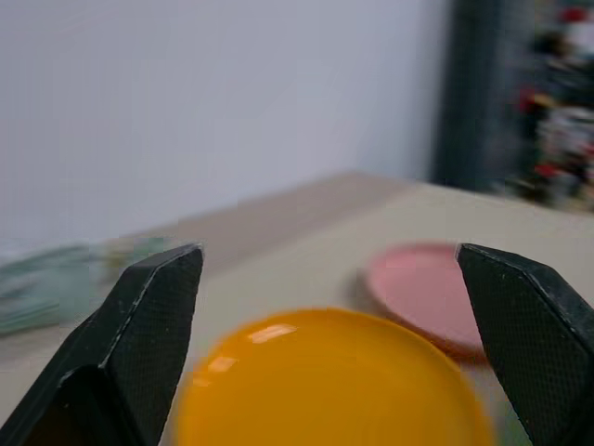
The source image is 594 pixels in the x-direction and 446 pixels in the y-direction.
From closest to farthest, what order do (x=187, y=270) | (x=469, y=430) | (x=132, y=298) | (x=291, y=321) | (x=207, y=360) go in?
(x=132, y=298) → (x=187, y=270) → (x=469, y=430) → (x=207, y=360) → (x=291, y=321)

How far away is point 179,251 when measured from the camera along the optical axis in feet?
0.293

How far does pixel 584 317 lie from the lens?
0.063 m

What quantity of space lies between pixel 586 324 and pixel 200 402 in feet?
0.850

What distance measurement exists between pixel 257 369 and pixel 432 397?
0.439ft

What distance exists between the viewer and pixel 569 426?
0.062m

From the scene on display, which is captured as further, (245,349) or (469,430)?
(245,349)

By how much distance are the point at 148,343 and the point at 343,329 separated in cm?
28.4

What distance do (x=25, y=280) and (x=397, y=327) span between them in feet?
1.346

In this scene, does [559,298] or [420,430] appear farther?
[420,430]

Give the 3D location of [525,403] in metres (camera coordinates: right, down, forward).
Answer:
(0.046, 0.035, 0.072)

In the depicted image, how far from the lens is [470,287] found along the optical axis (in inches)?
3.73

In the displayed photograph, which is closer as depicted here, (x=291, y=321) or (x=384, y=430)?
(x=384, y=430)

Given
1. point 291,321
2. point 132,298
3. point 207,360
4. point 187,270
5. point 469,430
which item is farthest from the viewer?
point 291,321

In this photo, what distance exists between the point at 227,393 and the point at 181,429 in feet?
0.144

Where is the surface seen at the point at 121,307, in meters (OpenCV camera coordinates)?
(-0.031, 0.014, 0.065)

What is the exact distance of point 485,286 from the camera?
87 millimetres

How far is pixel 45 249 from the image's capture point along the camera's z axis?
19.03 inches

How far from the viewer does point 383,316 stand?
359 mm

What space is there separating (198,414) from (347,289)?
21.1 centimetres

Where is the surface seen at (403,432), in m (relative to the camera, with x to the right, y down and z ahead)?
(0.071, 0.138, 0.242)

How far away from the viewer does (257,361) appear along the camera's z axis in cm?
30.2

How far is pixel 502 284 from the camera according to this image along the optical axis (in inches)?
3.16
